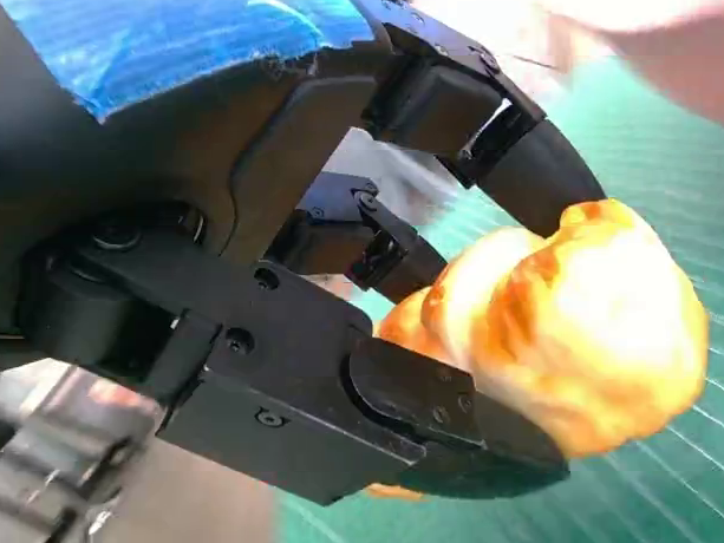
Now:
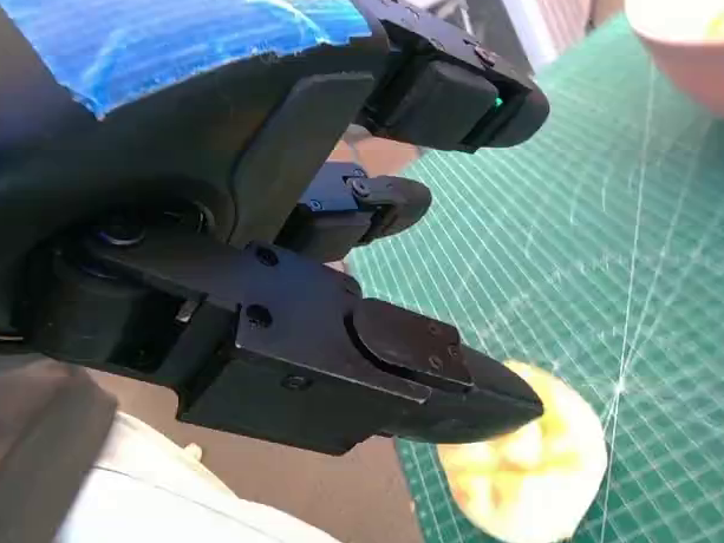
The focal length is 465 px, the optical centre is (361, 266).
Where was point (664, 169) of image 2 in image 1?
[711, 227]
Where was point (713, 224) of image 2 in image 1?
out of view
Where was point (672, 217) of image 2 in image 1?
out of view
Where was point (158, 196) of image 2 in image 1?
on the gripper
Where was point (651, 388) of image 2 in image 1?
out of view
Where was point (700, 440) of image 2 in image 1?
out of view
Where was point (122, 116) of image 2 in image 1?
on the gripper
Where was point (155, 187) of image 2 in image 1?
on the gripper
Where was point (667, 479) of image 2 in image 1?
out of view
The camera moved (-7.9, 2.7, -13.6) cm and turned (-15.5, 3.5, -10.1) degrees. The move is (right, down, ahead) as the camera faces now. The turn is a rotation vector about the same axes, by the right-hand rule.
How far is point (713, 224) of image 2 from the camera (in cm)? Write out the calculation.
In image 1: out of view, so can't triangulate
Estimated depth: about 25.7 cm
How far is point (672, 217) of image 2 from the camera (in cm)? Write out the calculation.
In image 1: out of view, so can't triangulate
Estimated depth: about 27.5 cm
